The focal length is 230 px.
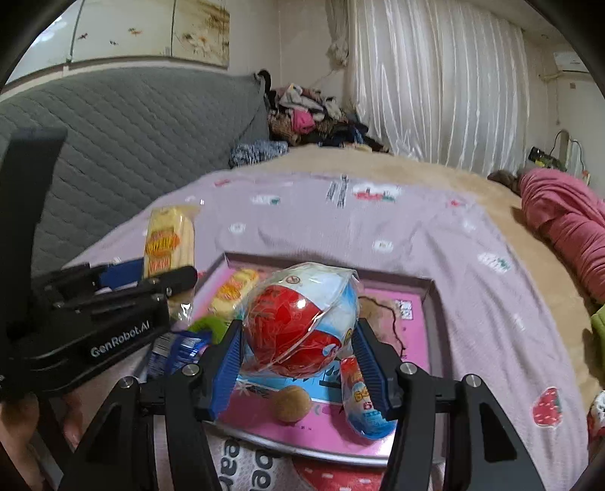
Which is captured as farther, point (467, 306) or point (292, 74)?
point (292, 74)

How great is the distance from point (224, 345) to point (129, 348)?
4.6 centimetres

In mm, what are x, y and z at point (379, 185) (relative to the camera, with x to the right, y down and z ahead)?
(245, -243, 661)

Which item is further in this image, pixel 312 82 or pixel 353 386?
pixel 312 82

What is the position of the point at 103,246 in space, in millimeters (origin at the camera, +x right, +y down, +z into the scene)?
(-469, -43, 402)

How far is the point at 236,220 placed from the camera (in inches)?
18.41

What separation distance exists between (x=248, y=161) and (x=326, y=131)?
2.583ft

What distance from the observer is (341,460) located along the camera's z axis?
0.124 metres

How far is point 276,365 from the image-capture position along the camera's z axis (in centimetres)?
8.7

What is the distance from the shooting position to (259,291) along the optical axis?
0.103 m

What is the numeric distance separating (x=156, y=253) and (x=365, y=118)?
2365 mm

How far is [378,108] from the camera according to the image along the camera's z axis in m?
1.791

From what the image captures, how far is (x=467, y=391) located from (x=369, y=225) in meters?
0.410

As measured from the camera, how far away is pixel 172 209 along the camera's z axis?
169 millimetres

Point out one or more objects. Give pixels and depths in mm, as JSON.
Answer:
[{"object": "brown ball", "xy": [290, 404], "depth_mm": 165}, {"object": "red-and-white wrapped ball", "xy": [299, 321], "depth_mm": 88}, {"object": "shallow pink tray", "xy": [430, 302], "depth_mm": 262}]

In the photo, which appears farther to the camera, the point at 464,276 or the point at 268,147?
the point at 268,147

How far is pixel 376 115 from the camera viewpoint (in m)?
1.832

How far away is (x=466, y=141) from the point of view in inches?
67.74
